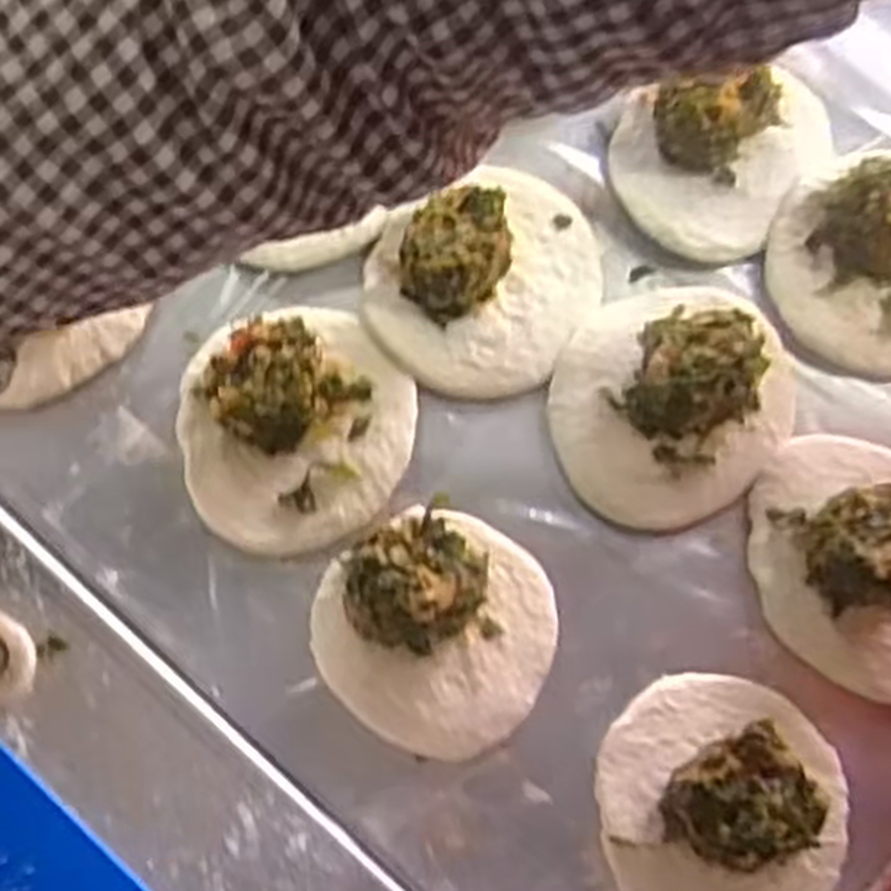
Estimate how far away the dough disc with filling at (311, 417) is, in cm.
41.5
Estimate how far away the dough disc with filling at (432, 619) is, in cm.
39.4
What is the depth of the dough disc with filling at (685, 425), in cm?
42.0
